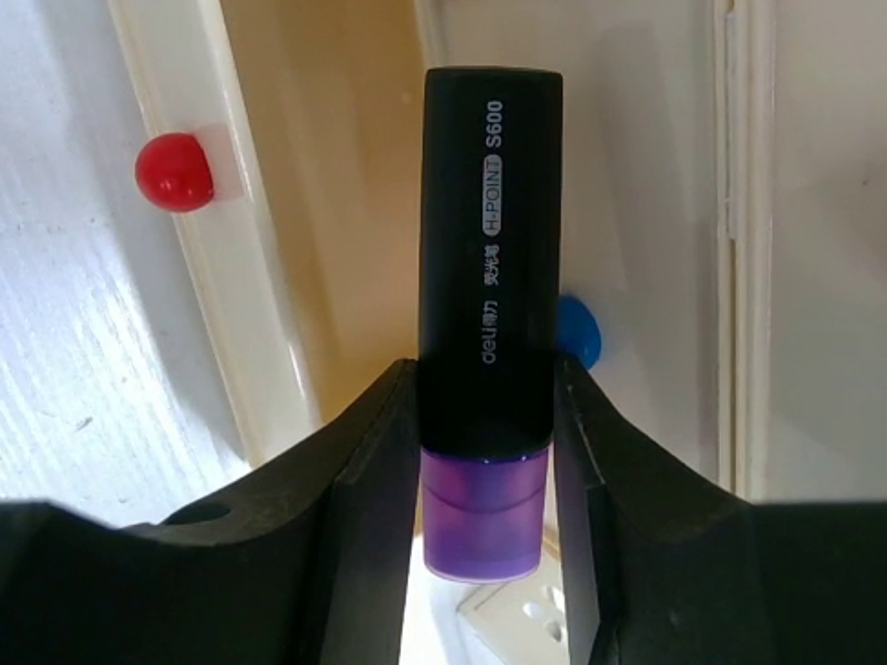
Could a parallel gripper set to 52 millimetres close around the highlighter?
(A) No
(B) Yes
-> (B)
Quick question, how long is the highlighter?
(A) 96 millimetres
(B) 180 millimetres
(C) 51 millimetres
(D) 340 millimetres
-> (A)
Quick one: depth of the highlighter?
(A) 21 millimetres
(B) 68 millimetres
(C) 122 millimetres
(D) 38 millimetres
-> (C)
